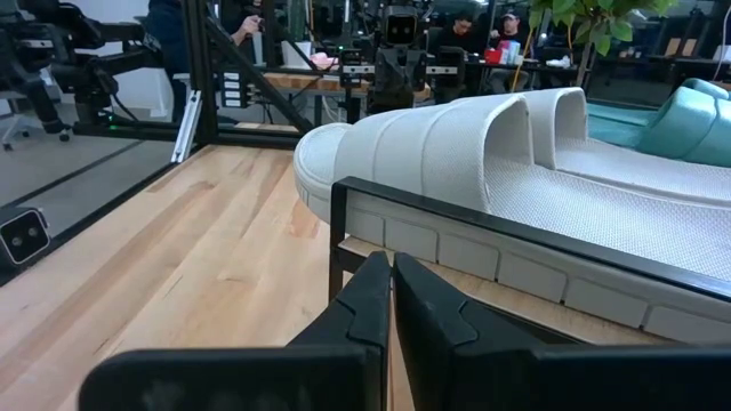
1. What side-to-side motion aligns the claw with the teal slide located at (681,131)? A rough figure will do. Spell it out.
twenty-one centimetres to the right
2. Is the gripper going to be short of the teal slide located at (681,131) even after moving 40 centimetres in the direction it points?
no
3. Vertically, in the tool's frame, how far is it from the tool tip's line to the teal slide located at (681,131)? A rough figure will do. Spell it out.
one centimetre up
